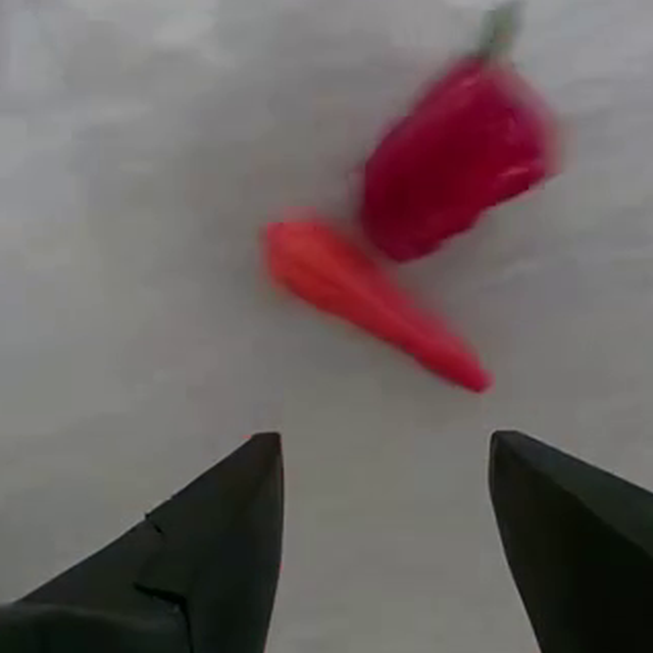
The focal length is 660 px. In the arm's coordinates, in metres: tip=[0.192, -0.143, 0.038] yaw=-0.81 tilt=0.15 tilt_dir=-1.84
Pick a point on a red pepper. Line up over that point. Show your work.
Red pepper: at (464, 154)
Going straight down, the gripper lands at: (350, 338)
Error right in the image ≈ 0.017 m
Error up in the image ≈ 0.044 m
Image right, in the arm's axes = (cos(yaw), sin(yaw)) = (cos(-0.81), sin(-0.81)) = (0.689, -0.724)
Image up, in the arm's axes = (-sin(yaw), cos(yaw)) = (0.724, 0.689)
Move = error right · image right + error up · image up = 0.017 · (0.689, -0.724) + 0.044 · (0.724, 0.689) = (0.044, 0.018) m
New position = tip + move = (0.192, -0.143) + (0.044, 0.018) = (0.236, -0.125) m
Distance to move = √(0.044² + 0.018²) = 0.048 m
Already lined up (within 0.02 m)? 0.048 ≥ 0.02, so no
